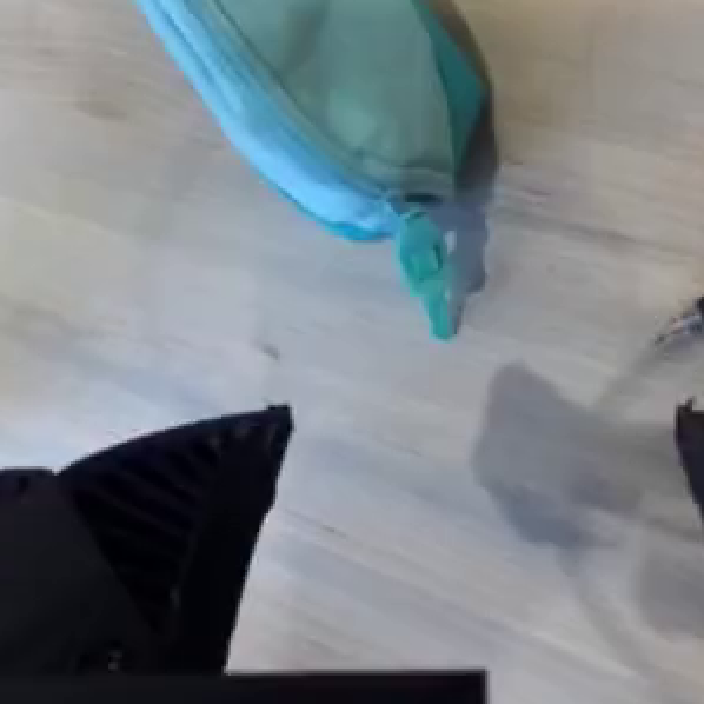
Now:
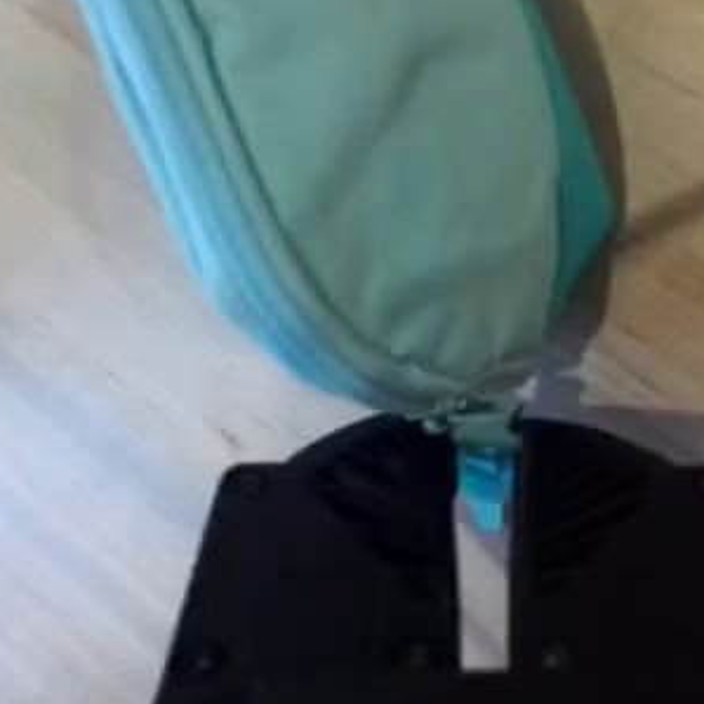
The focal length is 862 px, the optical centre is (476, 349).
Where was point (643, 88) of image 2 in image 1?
[480, 11]
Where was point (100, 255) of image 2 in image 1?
[154, 254]
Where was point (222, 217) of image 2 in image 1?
[241, 58]
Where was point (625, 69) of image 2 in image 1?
[466, 5]
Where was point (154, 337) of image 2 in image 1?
[204, 298]
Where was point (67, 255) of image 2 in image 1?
[130, 264]
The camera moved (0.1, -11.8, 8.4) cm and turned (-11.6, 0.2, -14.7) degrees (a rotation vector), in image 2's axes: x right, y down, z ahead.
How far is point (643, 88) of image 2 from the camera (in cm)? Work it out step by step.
Same point in image 1: (480, 11)
Lens distortion: small
With the camera's turn undone = (480, 11) rotated by (11.6, -0.2, 14.7) degrees = (596, -195)
Shift in y = -195 − 88 = -283 px
Pixels from centre = -195 − 349 = -544 px
Depth = (focal length × move down − pixels from centre × move ahead) ÷ shift = (862 × (-11.8) − (-544) × 8.4) ÷ (-283) = (-10171.6 − (-4569.6)) ÷ (-283) = -5602 ÷ (-283) = 19.8 cm
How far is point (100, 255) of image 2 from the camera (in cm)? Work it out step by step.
Same point in image 1: (154, 254)
Lens distortion: small
With the camera's turn undone = (154, 254) rotated by (11.6, -0.2, 14.7) degrees = (193, -13)
Shift in y = -13 − 255 = -268 px
Pixels from centre = -13 − 349 = -362 px
Depth = (focal length × move down − pixels from centre × move ahead) ÷ shift = (862 × (-11.8) − (-362) × 8.4) ÷ (-268) = (-10171.6 − (-3040.8)) ÷ (-268) = -7130.8 ÷ (-268) = 26.6 cm
